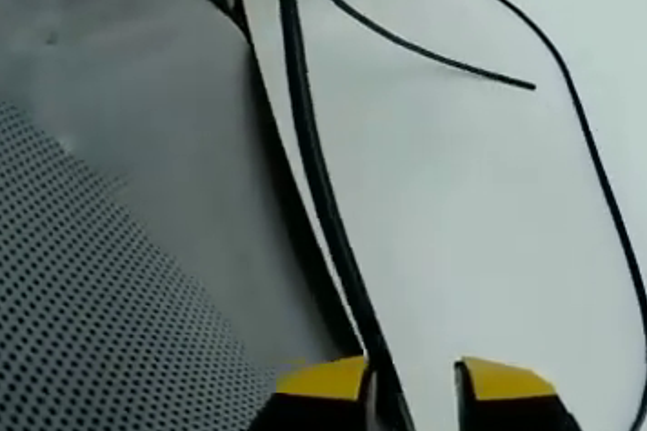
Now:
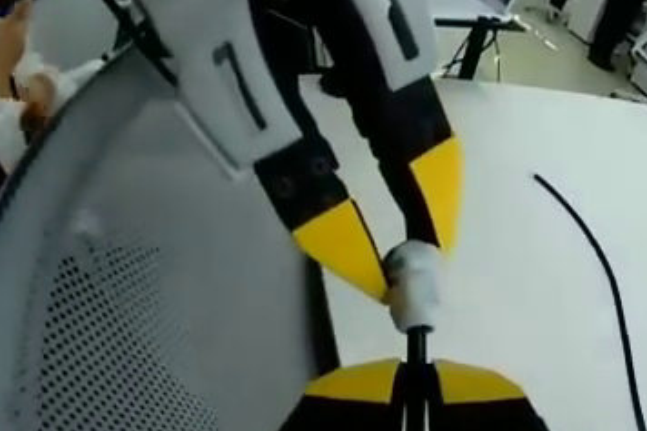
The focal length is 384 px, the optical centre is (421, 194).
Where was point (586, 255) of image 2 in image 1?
[535, 49]
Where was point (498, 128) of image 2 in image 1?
out of view
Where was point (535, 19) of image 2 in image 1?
out of view
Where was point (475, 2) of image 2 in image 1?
out of view
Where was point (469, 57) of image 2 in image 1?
out of view
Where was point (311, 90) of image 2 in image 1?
out of view
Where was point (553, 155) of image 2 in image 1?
out of view
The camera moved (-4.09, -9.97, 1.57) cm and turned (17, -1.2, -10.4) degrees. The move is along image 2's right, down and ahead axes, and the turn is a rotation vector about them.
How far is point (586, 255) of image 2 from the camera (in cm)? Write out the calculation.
In image 1: (535, 49)
Lens distortion: too large to triangulate
Estimated depth ≈ 43.5 cm
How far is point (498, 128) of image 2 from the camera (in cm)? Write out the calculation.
In image 1: out of view, so can't triangulate
Estimated depth ≈ 58.8 cm
